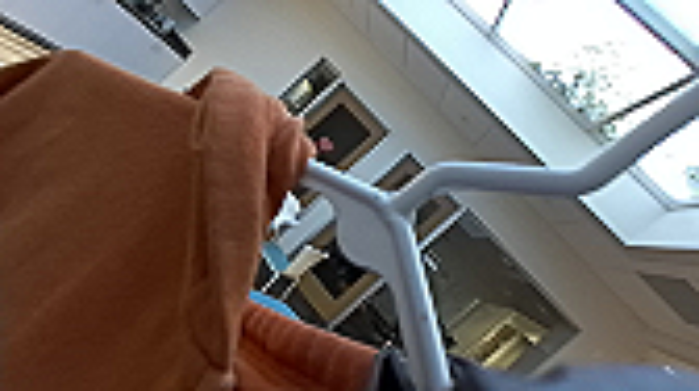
From the lens, the point at (x=576, y=126) is about 3.35 m away.
The camera sees the point at (x=626, y=222) at a depth of 3.19 m.
Measured from the camera, the point at (x=497, y=97) is 3.42 m away.
Along the camera's viewing axis, the point at (x=522, y=106) is 3.40 m out.
